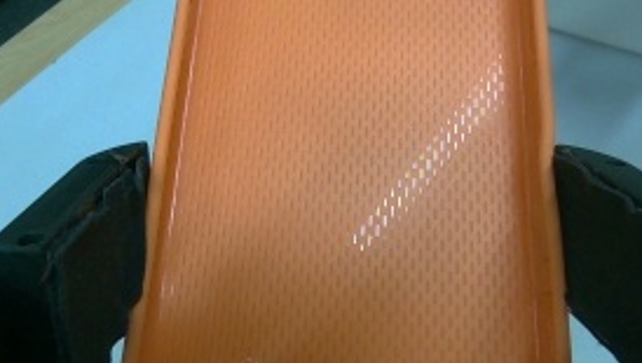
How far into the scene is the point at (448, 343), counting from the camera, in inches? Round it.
3
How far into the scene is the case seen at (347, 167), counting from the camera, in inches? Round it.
4
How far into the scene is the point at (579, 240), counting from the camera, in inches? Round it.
3
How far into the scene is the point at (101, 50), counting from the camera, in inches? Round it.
14
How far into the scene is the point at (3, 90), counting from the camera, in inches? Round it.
15
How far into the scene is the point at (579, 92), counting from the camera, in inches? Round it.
11
